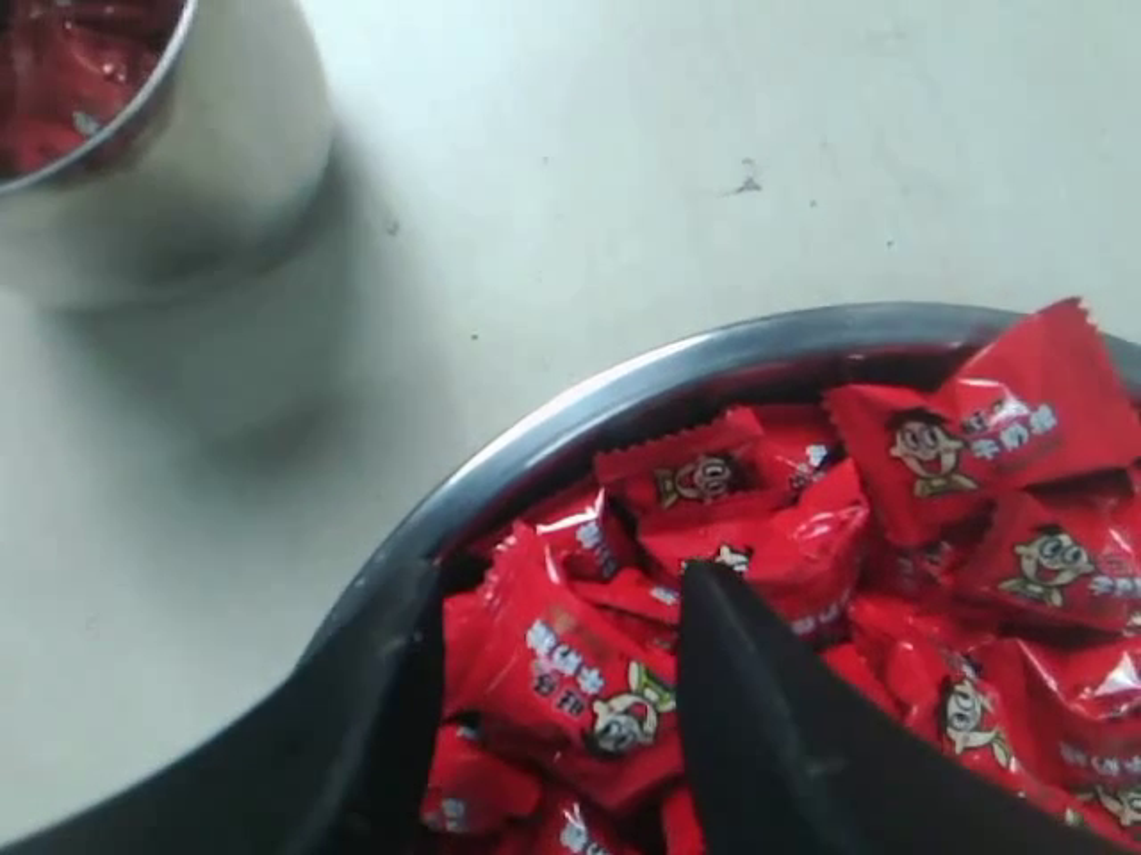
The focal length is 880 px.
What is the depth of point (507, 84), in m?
0.19
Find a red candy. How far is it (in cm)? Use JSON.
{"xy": [1036, 410], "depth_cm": 14.3}
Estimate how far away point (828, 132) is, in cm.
19.5
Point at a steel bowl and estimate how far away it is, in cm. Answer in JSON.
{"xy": [197, 182], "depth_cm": 13.3}
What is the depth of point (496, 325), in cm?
18.8
